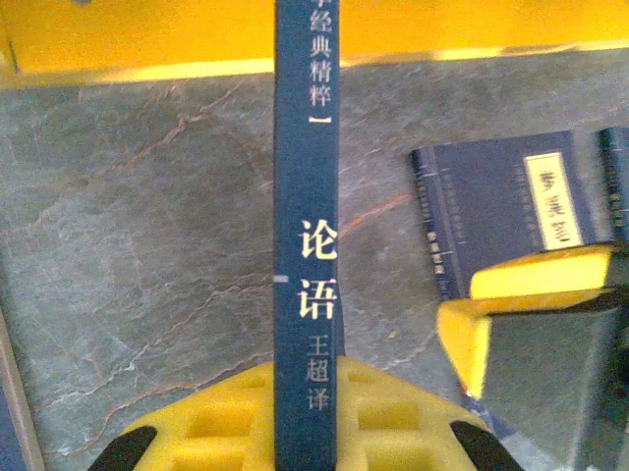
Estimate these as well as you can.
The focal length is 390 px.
<question>how much further is the point at (577, 109) than the point at (413, 419) from the cam
I need it in millimetres.</question>
<answer>237 millimeters.</answer>
<question>Distance from camera: which is greater, the point at (298, 46) or the point at (204, 340)?</question>
<answer>The point at (204, 340).</answer>
<question>Estimate how far from the lens the point at (59, 259) is. I need it in millimetres.</question>
<answer>169 millimeters.</answer>
<question>Is the point at (163, 50) less than 500 millimeters away from where the picture was taken? (yes/no)</question>
<answer>Yes.</answer>
<question>Is the gap between the camera and the point at (249, 164) smaller than 500 millimeters? (yes/no)</question>
<answer>Yes.</answer>
